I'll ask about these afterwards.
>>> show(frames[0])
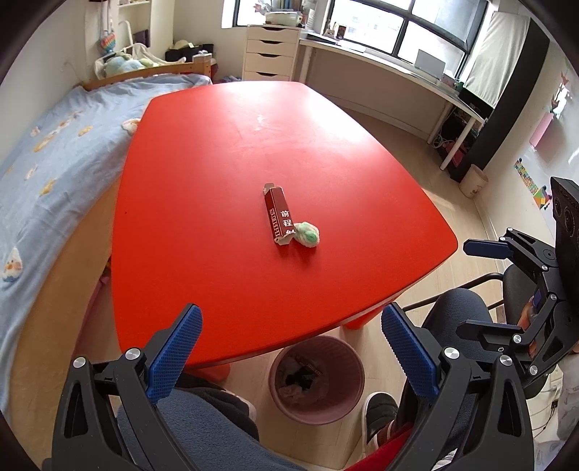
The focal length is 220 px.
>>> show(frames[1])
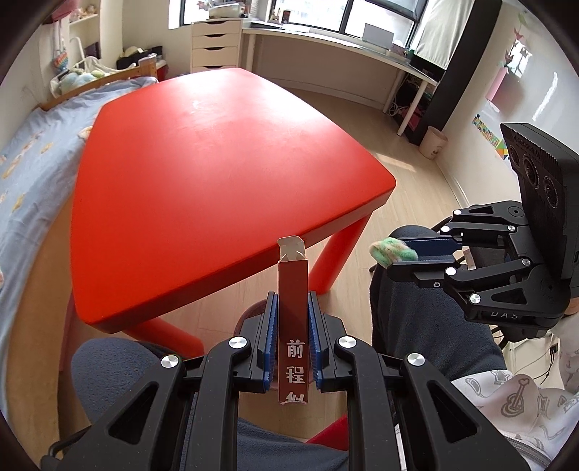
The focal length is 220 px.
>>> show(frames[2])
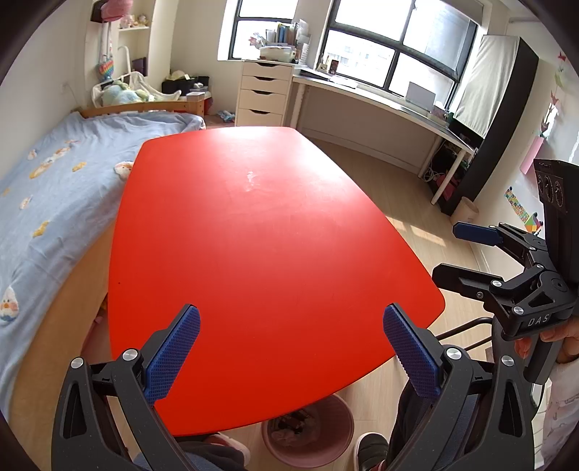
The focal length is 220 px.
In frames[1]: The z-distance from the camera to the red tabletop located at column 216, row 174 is 11.3 inches.
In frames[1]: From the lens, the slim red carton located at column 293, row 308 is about 4.4 inches away.
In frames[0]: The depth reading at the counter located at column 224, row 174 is 12.1 inches.
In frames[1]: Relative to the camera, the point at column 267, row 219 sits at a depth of 10.1 inches.
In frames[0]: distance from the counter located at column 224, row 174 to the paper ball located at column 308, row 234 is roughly 6.4 inches
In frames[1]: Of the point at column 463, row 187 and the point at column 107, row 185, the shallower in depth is the point at column 107, row 185.
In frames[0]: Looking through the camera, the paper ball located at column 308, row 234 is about 9.7 inches away.
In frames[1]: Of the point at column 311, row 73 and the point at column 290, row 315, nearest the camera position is the point at column 290, row 315.
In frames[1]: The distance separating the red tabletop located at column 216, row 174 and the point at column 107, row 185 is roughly 7.3 inches.
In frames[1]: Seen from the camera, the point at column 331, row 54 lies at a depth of 54.6 inches.
